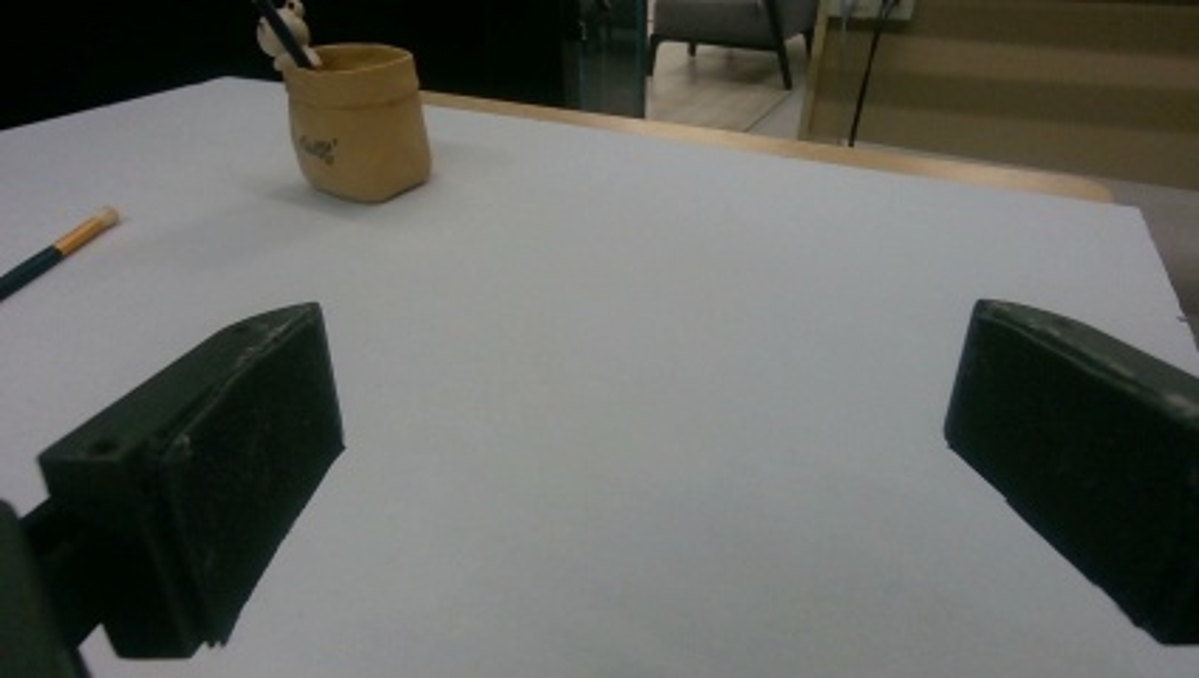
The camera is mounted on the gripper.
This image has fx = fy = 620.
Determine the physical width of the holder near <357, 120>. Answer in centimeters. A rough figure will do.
About 8 centimeters, judging by the image.
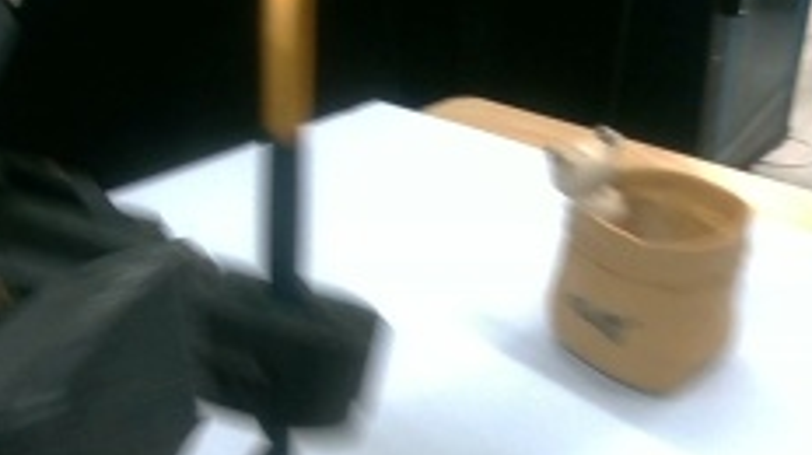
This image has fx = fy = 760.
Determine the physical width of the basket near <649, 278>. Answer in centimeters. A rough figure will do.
About 7 centimeters, judging by the image.
